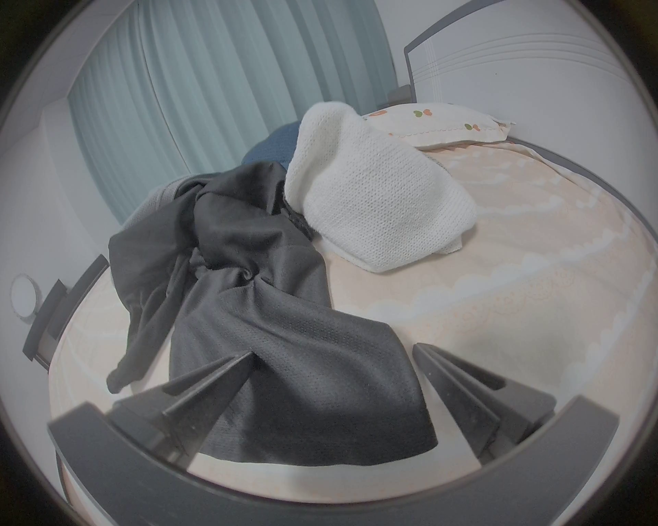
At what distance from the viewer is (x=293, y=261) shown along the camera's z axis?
0.392 feet

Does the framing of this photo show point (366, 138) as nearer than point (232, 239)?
Yes

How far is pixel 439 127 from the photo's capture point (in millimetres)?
303

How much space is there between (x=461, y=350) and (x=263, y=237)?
0.145 meters

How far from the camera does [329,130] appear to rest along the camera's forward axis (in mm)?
94

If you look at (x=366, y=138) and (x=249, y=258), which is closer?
(x=366, y=138)

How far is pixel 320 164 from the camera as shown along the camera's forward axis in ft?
0.352

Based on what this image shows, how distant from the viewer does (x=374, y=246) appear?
115 millimetres

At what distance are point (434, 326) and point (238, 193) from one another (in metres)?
0.190

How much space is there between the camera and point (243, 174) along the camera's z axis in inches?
6.02

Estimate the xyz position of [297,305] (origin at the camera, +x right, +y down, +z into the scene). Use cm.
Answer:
(-1.7, 2.3, 9.5)

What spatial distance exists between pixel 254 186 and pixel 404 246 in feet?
0.480

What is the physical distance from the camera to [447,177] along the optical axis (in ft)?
0.362

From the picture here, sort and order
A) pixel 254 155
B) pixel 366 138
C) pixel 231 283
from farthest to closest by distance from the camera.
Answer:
pixel 254 155 → pixel 231 283 → pixel 366 138

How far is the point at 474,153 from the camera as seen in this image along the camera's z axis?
0.274m

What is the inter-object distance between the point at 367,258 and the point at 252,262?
9.0cm

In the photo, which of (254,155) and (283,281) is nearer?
(283,281)

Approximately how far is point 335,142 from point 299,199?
52 millimetres

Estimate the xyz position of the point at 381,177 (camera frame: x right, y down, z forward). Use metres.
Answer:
(0.033, -0.054, 0.101)

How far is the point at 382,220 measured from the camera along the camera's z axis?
10.7cm

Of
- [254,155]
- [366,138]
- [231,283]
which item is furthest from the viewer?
[254,155]

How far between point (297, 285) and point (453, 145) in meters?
0.474

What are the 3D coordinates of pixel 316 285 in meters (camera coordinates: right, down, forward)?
(-0.008, 0.014, 0.119)
